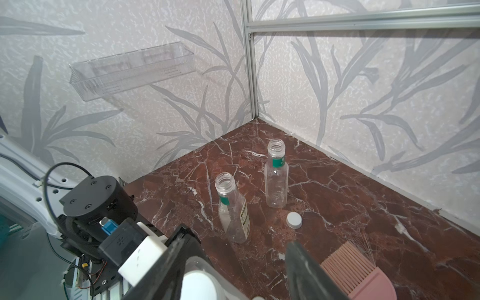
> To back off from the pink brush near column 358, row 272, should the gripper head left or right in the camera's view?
Left.
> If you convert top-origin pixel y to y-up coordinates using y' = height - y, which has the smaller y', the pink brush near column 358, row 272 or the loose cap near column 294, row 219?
The pink brush.
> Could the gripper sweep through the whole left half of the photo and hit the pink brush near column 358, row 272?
No.
